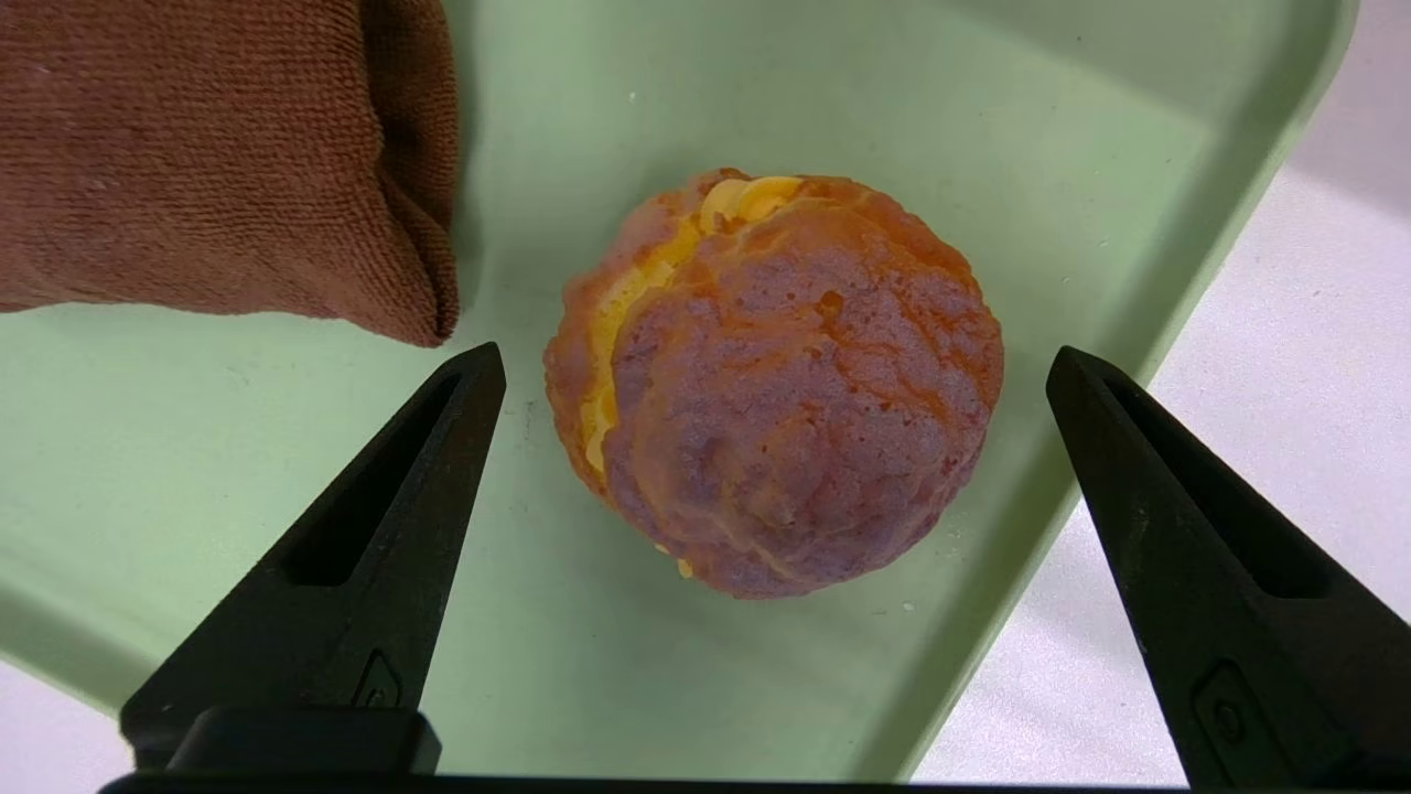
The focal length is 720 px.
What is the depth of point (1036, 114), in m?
0.142
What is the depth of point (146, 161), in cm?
10.4
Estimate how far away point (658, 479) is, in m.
0.104
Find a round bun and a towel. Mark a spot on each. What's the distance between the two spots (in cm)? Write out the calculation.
Round bun: pixel (776, 351), depth ≈ 9.6 cm
Towel: pixel (227, 128), depth ≈ 10.1 cm
Offset across the image ≈ 8.4 cm
Depth offset = 10.1 - 9.6 = 0.5 cm
Distance = sqrt(offset across the image^2 + depth offset^2) = sqrt(8.4^2 + 0.5^2) = 8.4 cm
